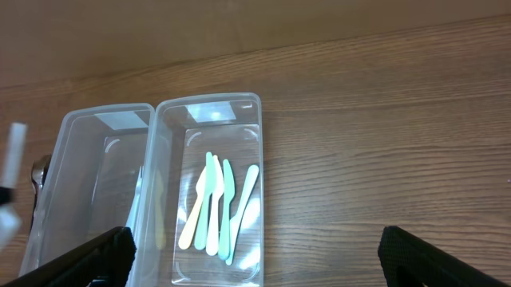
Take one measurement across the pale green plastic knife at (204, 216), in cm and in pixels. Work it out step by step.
Actual size ~ 16.7 cm
Edge pixels: (200, 250), (212, 156)
Size in pixels = sqrt((212 - 200)**2 + (250 - 156)**2) = 95 px
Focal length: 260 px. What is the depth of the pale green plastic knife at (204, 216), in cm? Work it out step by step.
Distance from the camera = focal length * actual size / size in pixels = 260 * 16.7 / 95 = 45.7 cm
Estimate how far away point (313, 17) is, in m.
0.506
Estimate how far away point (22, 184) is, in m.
0.561
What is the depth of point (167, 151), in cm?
49.6
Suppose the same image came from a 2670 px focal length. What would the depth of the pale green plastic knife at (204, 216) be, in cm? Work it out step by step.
Distance from the camera = focal length * actual size / size in pixels = 2670 * 16.7 / 95 = 469.4 cm
